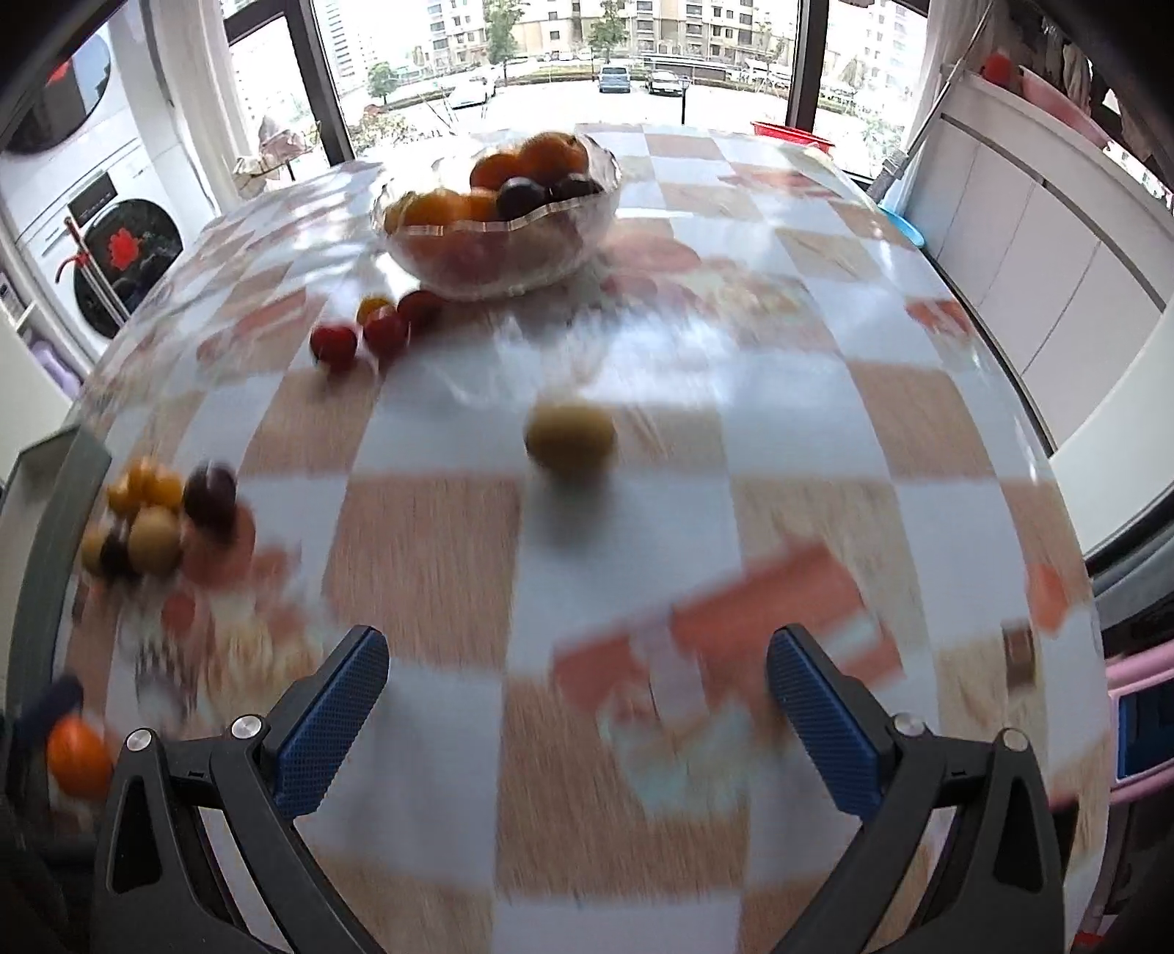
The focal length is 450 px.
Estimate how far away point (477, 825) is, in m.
0.10
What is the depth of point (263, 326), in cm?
22.7
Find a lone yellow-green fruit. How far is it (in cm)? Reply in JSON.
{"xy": [570, 439], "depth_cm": 13.8}
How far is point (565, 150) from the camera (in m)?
0.19
